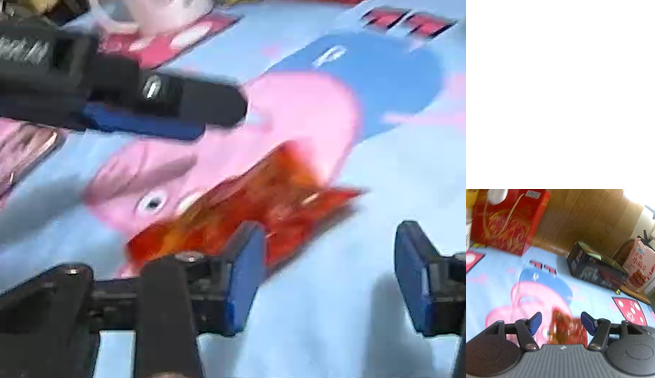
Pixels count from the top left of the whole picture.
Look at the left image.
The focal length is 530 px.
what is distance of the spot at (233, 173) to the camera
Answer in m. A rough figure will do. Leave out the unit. 0.26
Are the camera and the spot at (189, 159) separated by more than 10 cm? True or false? True.
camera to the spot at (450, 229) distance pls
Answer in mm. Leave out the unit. 175
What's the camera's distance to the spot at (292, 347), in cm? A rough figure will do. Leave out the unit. 17
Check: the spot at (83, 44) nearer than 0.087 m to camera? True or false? False.
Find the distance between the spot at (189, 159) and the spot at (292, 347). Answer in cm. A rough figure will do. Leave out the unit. 14
